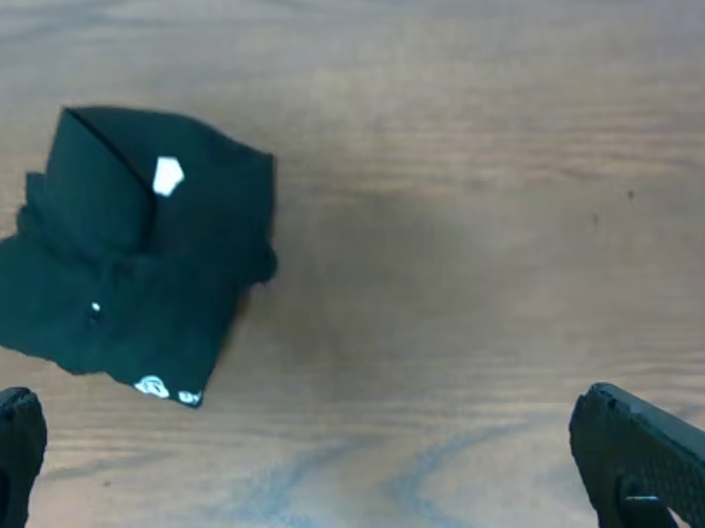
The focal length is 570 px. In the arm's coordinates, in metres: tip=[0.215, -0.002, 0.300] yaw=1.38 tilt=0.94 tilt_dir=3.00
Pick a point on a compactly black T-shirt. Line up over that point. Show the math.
Compactly black T-shirt: at (129, 261)
Going straight down, the gripper lands at: (333, 483)
Gap right in the image ≈ -0.140 m
Gap up in the image ≈ 0.138 m
Image right, in the arm's axes = (cos(yaw), sin(yaw)) = (cos(1.38), sin(1.38)) = (0.190, 0.982)
Image up, in the arm's axes = (-sin(yaw), cos(yaw)) = (-0.982, 0.190)
Move = gap right × image right + gap up × image up = -0.140 × (0.190, 0.982) + 0.138 × (-0.982, 0.190) = (-0.162, -0.111) m
Goal = tip + move = (0.215, -0.002) + (-0.162, -0.111) = (0.053, -0.113) m
Distance to move = √((-0.162)² + (-0.111)²) = 0.196 m
Lined up already (within 0.02 m)? 0.196 ≥ 0.02, so no
